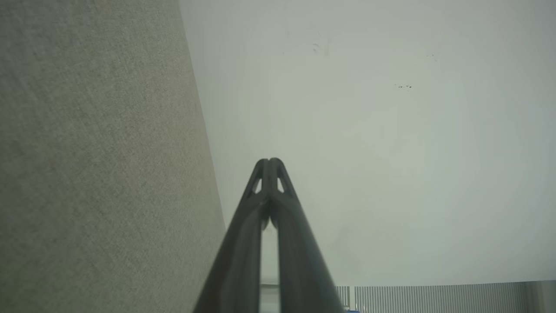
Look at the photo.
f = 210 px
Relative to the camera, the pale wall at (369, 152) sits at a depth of 68.7 centimeters.
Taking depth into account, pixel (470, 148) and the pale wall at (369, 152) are 33.8 centimeters apart.
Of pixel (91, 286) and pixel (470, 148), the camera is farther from pixel (470, 148).
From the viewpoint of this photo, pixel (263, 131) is 64.7 centimeters away.
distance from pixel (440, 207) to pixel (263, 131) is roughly 75.9 centimeters
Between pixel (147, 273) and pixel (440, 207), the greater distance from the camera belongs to pixel (440, 207).
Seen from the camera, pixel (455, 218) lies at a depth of 86.0 centimeters.
